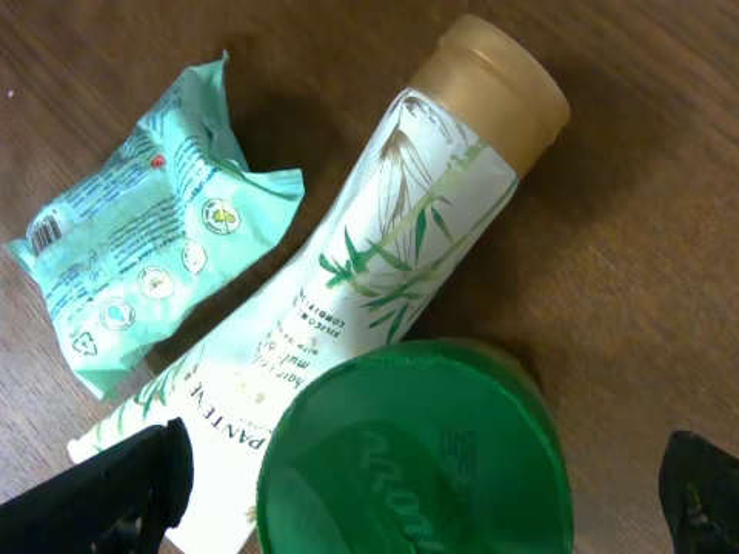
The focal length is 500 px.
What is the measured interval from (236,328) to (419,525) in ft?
0.32

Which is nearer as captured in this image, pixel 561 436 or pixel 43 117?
pixel 561 436

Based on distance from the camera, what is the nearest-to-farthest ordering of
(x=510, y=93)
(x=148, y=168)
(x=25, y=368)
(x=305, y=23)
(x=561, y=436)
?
1. (x=510, y=93)
2. (x=561, y=436)
3. (x=148, y=168)
4. (x=305, y=23)
5. (x=25, y=368)

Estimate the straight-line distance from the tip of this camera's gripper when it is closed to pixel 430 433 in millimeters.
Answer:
8

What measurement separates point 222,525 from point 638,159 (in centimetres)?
19.7

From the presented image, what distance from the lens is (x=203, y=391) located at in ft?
0.56

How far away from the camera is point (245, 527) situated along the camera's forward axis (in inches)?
7.25

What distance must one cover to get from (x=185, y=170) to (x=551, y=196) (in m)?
0.13

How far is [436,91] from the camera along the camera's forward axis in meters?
0.14

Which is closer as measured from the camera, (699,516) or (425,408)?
(699,516)

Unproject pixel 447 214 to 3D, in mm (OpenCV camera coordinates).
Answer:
(23, -18, 147)

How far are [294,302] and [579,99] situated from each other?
12.7cm

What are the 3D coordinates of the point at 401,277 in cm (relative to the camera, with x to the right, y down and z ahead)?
(1.0, 0.0, 15.1)

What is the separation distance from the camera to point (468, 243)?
157 mm

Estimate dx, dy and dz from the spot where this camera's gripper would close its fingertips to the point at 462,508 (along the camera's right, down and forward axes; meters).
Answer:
(0.010, 0.012, 0.003)

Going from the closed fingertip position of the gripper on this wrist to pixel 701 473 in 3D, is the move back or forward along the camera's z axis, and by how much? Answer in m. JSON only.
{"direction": "back", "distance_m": 0.017}

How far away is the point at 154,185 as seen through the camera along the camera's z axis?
19.2 cm

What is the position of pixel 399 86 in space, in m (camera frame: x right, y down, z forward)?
(0.012, -0.076, 0.199)

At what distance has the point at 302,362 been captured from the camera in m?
0.16

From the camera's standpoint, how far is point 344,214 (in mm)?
153

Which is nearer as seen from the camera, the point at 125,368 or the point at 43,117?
the point at 125,368

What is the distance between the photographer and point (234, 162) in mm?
186

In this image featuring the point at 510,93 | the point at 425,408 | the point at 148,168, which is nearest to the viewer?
the point at 425,408

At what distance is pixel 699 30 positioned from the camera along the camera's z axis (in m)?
0.17

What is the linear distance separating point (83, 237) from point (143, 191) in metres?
0.03

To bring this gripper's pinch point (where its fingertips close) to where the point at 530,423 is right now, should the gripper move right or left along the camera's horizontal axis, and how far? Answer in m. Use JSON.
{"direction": "right", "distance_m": 0.023}

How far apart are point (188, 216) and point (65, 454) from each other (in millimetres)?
128
